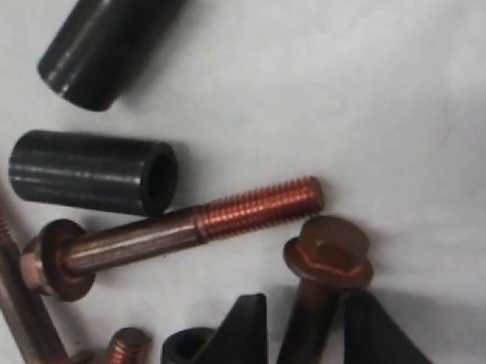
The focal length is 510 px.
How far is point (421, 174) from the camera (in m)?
0.115
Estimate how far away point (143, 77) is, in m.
0.125
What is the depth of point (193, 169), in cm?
12.6
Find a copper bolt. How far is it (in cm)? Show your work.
Pixel: (61, 261)
Edges: (24, 275), (267, 187)
Size in pixels = sqrt((267 - 24)**2 + (275 - 187)**2) = 258 px
True size ~ 5.8 cm
Distance from the camera = focal length * true size / size in pixels = 510 * 5.8 / 258 = 11.5 cm
